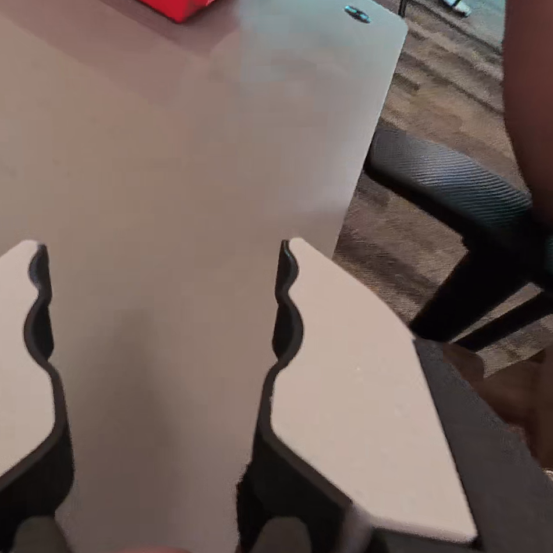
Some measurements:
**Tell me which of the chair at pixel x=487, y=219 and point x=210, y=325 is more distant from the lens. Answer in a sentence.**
Measured from the camera, the farther of the chair at pixel x=487, y=219 and point x=210, y=325 is the chair at pixel x=487, y=219.

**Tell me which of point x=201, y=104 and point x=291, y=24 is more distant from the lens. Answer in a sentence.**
Measured from the camera, the farther of point x=201, y=104 and point x=291, y=24 is point x=291, y=24.

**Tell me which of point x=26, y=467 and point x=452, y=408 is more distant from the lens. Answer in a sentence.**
Measured from the camera, the farther of point x=26, y=467 and point x=452, y=408 is point x=452, y=408.

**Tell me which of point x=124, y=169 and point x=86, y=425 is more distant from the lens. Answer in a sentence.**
Measured from the camera, the farther of point x=124, y=169 and point x=86, y=425 is point x=124, y=169.

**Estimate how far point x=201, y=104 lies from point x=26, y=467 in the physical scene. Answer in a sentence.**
The segment joining point x=26, y=467 and point x=201, y=104 has a length of 32.1cm.

